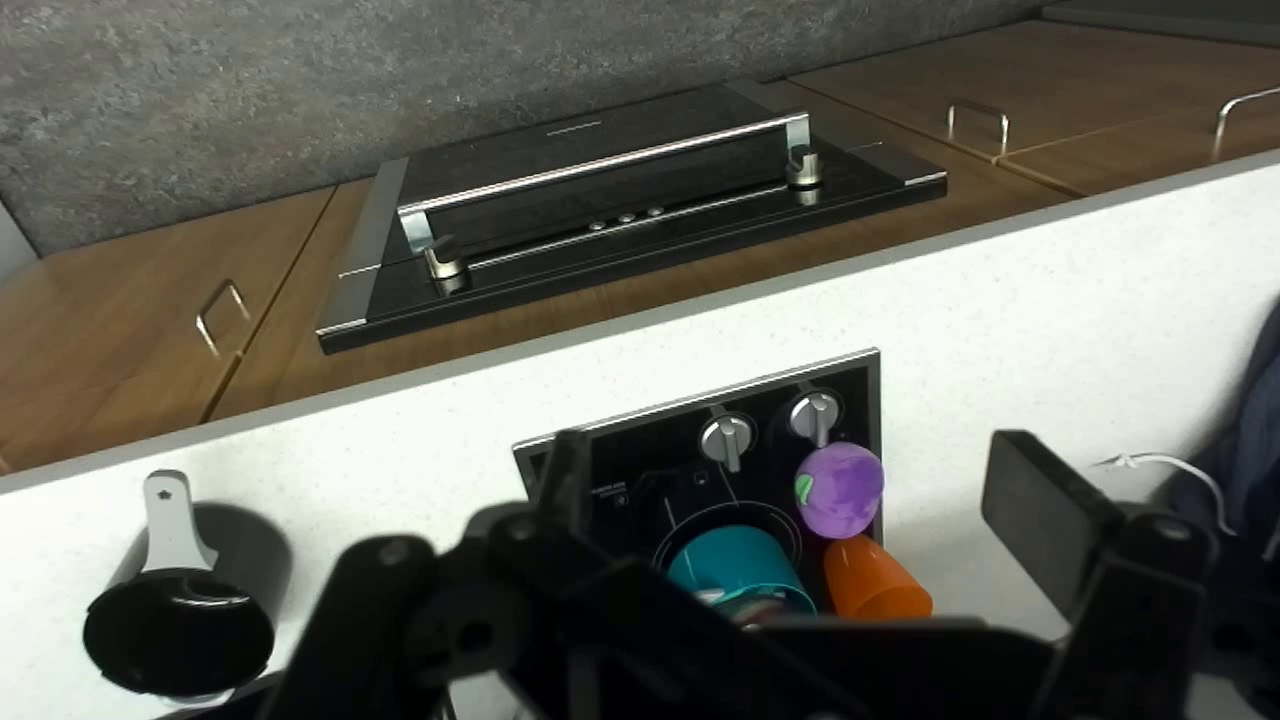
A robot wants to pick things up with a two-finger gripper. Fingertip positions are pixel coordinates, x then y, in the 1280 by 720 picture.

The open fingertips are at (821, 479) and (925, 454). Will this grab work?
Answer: No

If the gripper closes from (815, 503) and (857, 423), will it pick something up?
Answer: No

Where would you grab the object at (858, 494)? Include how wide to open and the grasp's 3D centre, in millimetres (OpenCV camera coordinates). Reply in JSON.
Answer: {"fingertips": [[787, 473], [883, 456]], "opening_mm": 80, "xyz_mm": [154, 83, 584]}

